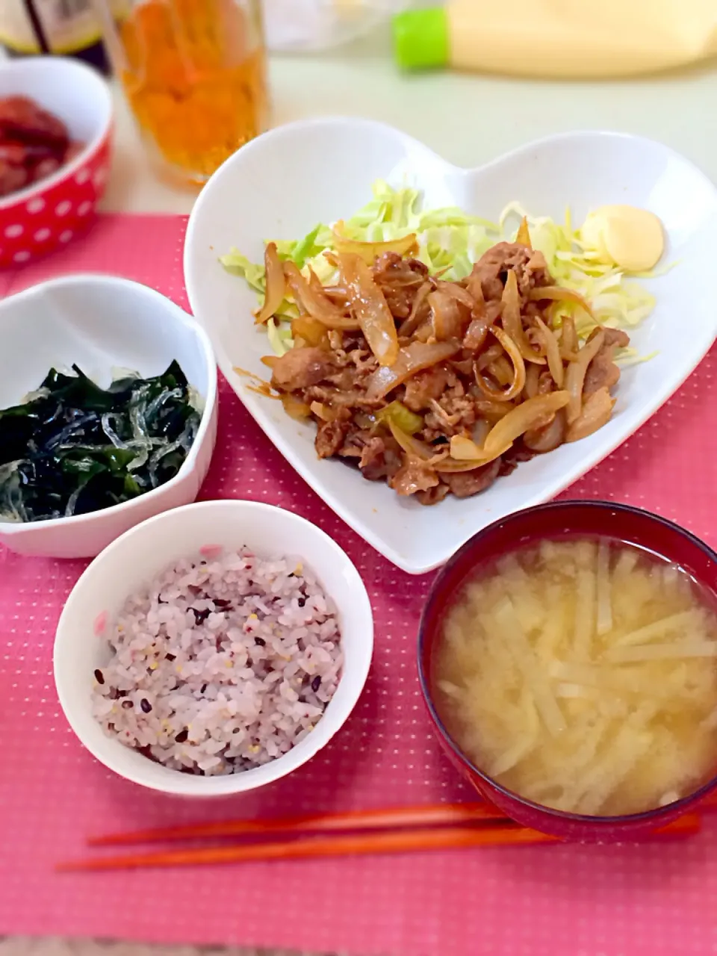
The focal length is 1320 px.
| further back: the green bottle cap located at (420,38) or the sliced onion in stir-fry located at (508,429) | the green bottle cap |
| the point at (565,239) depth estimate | 58.0 cm |
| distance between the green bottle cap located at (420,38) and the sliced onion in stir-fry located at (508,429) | 27.8 cm |
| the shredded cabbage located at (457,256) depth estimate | 58.2 cm |
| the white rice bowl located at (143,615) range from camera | 47.7 cm |
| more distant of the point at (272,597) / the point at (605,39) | the point at (605,39) |
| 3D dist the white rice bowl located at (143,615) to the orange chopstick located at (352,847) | 11.1 cm |
